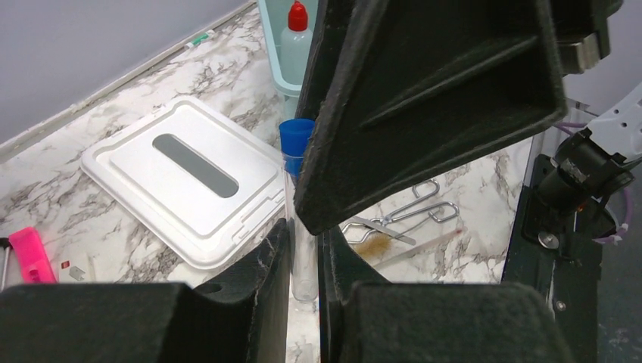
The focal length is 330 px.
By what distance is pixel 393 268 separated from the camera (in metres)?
0.441

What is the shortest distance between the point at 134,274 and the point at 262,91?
15.25 inches

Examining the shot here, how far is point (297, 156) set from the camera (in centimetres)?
11.4

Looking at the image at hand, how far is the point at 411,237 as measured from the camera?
47.2 cm

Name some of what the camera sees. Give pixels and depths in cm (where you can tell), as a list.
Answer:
- clear blue-capped tube (304, 262)
- white lid (182, 175): 47.7 cm

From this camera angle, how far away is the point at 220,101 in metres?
0.602

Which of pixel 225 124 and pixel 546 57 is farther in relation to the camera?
pixel 225 124

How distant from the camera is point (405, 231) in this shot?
47.8cm

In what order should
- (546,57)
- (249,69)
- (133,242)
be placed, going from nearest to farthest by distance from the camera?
(546,57) → (133,242) → (249,69)

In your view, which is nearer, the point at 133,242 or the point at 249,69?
the point at 133,242

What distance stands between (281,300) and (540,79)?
0.091 metres

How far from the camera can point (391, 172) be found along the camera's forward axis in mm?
101

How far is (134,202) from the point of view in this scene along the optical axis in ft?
1.457

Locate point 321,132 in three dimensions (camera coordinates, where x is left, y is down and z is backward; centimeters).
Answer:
(0.1, -1.5, -9.3)

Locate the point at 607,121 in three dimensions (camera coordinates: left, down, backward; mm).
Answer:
(-353, -80, -404)

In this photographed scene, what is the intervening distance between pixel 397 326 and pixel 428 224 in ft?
1.584

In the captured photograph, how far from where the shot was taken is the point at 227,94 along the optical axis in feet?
2.017

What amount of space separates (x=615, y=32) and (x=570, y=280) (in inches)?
18.38
